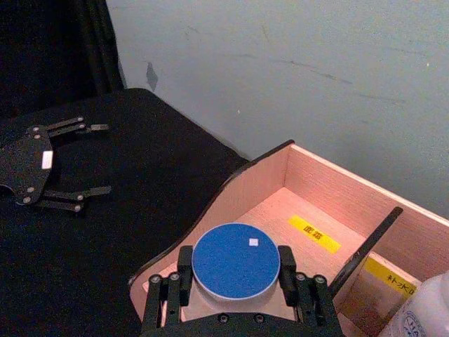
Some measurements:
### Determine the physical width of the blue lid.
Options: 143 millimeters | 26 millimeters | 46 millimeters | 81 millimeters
46 millimeters

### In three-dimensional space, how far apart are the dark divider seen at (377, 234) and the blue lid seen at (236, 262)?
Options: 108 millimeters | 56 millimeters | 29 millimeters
108 millimeters

